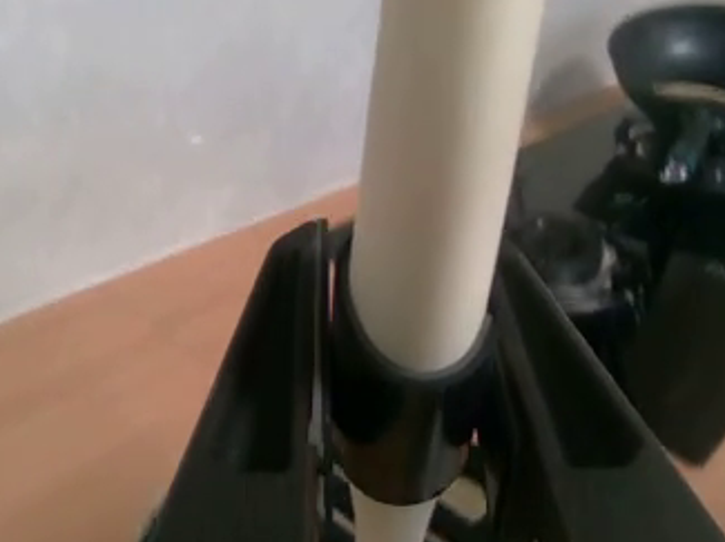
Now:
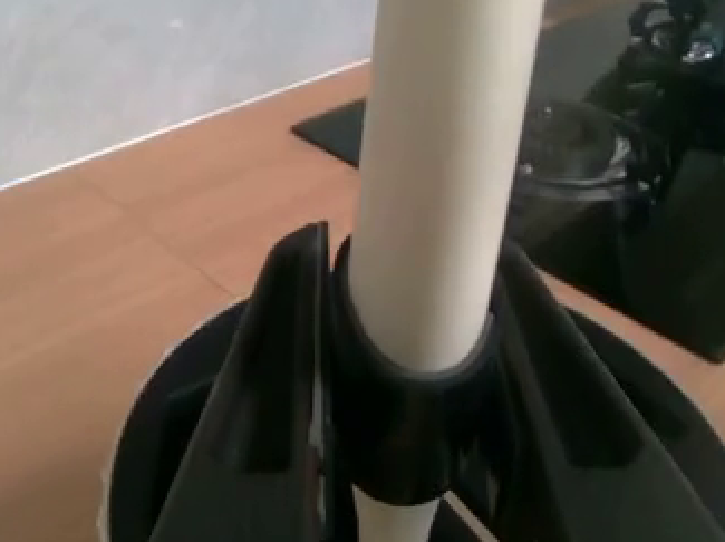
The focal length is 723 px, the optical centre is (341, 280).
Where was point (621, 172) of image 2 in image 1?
[607, 282]
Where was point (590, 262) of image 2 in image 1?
hidden
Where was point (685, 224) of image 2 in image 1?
[668, 331]
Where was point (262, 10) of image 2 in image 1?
[275, 135]
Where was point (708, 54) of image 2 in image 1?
[683, 170]
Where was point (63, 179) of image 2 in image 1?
[94, 293]
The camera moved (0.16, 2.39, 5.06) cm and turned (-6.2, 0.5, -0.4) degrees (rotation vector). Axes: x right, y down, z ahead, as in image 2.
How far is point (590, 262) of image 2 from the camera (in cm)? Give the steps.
Match in image 1: hidden, so can't triangulate
Depth by eye ≈ 54.0 cm
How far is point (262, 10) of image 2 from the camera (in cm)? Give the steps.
Match in image 1: (275, 135)
Lens distortion: small
With the camera's turn undone = (275, 135) rotated by (6.2, -0.5, 0.4) degrees = (268, 51)
Disparity in y = 51 - 10 = 41 px
Pixels from centre = 51 - 280 = -229 px
Depth = (focal length × move down - pixels from centre × move ahead) / disparity = (723 × 2.39 - (-229) × 5.06) / 41 = (1727.97 - (-1158.74)) / 41 = 2886.71 / 41 = 70.4 cm
